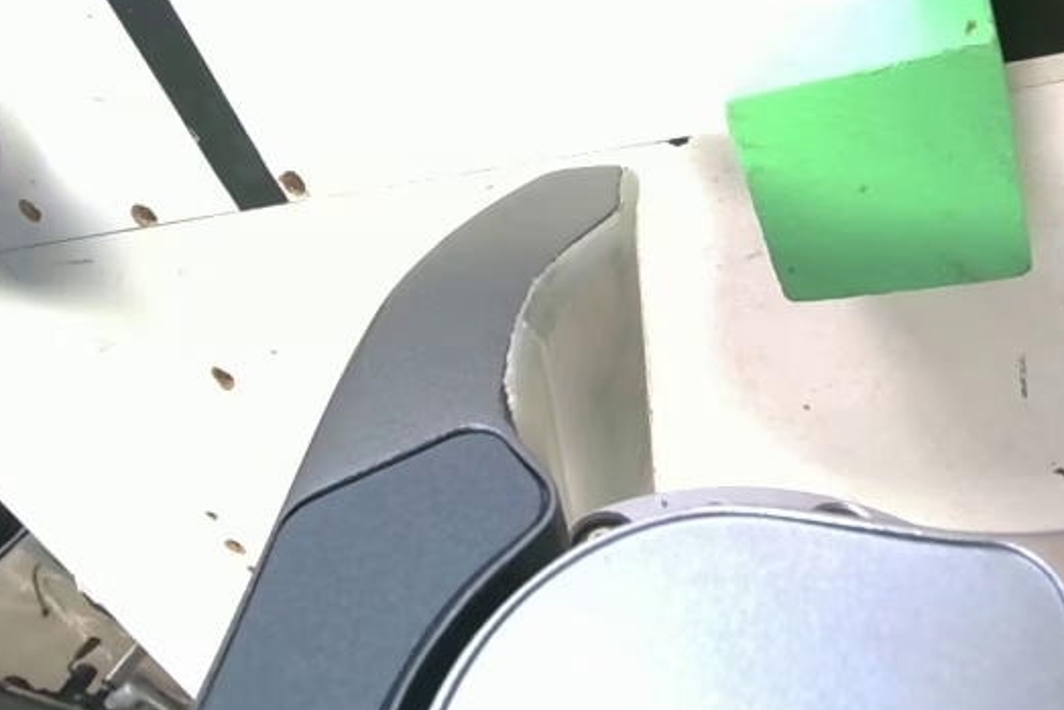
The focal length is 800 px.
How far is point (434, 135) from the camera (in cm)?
19.4
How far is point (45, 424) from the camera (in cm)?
34.4
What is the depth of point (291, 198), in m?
0.22
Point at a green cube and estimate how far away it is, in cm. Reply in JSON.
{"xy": [873, 135], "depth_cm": 11.9}
